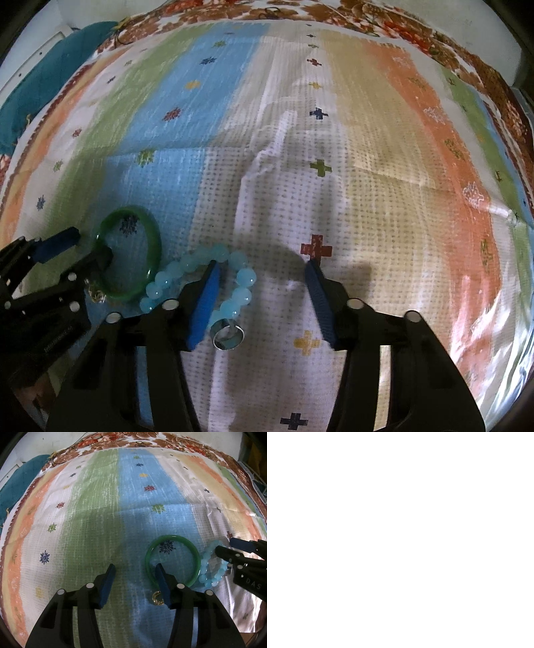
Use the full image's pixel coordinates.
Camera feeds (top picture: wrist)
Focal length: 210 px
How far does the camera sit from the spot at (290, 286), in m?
approx. 0.112 m
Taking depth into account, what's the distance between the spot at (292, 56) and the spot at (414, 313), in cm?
approx. 29.0 cm
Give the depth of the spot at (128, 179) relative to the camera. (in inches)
approx. 5.7 in
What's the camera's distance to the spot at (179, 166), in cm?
approx. 14.4 cm
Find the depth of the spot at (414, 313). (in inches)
approx. 2.4 in
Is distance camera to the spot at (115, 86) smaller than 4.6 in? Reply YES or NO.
NO
